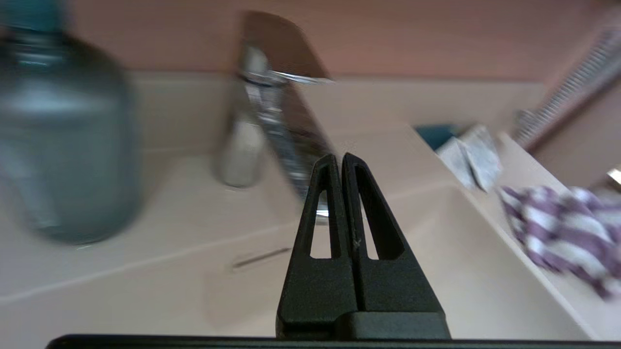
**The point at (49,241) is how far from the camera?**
Approx. 248 mm.

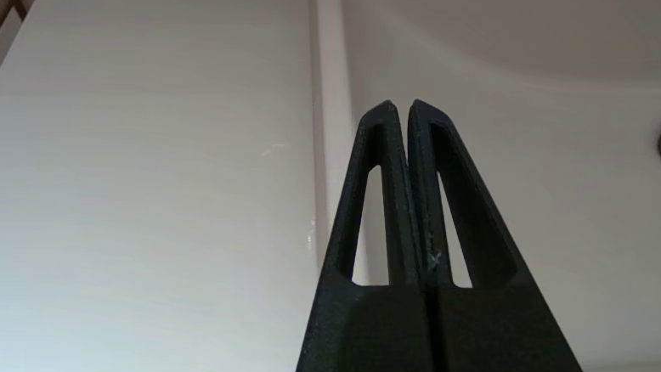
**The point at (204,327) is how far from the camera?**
Approx. 287 mm.

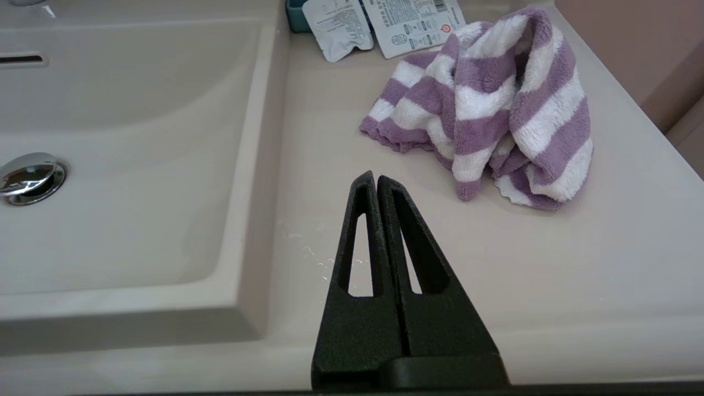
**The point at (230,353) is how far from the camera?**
Approx. 240 mm.

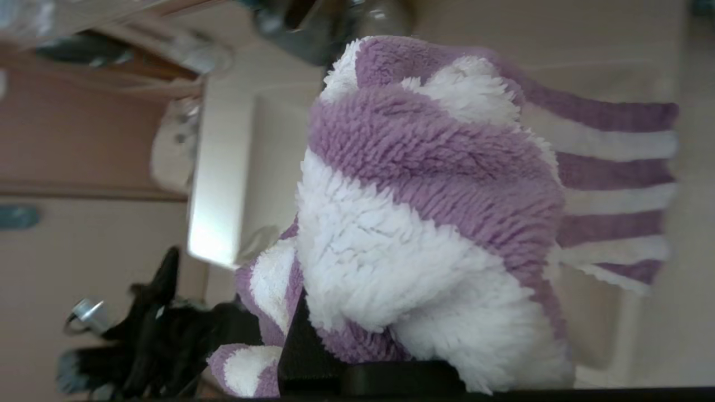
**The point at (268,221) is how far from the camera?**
Approx. 703 mm.

